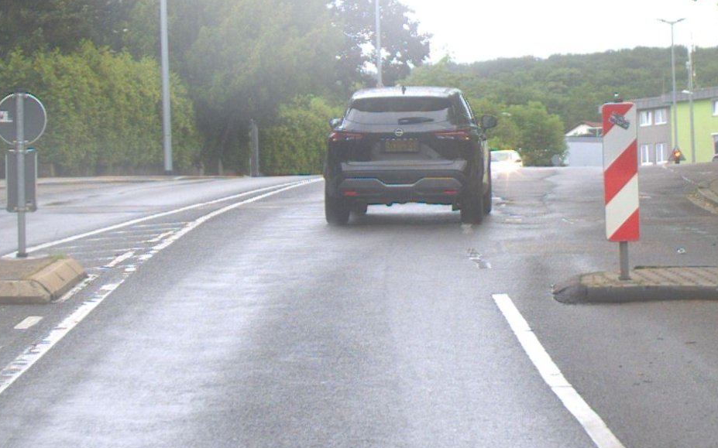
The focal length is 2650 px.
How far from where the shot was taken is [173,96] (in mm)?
74051

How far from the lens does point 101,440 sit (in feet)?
38.3

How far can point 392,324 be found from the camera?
56.1ft

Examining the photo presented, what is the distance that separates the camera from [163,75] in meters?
73.8

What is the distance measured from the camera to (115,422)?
12372mm

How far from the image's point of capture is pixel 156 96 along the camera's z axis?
235 feet

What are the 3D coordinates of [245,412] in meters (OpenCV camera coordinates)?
(-0.54, 0.88, 12.51)

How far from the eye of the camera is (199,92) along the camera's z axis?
7848 cm

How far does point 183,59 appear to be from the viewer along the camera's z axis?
79.6 meters

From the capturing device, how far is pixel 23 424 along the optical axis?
12175 millimetres
